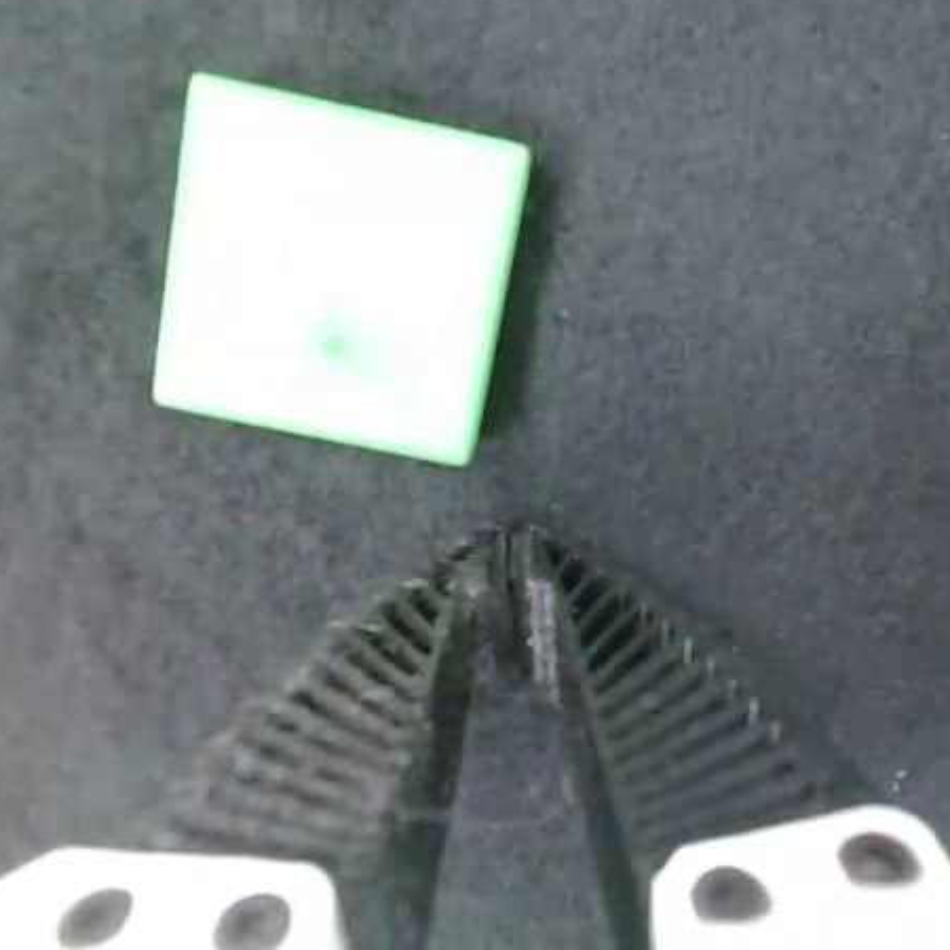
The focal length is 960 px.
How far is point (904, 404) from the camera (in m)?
0.117
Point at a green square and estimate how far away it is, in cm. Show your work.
Pixel: (343, 271)
Endpoints: (170, 237), (503, 305)
Size in pixels = sqrt((503 - 170)**2 + (305 - 237)**2) = 340 px
Actual size ~ 3.6 cm
Depth = focal length * actual size / size in pixels = 960 * 3.6 / 340 = 10.2 cm
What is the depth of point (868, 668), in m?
0.125
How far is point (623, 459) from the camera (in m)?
0.119
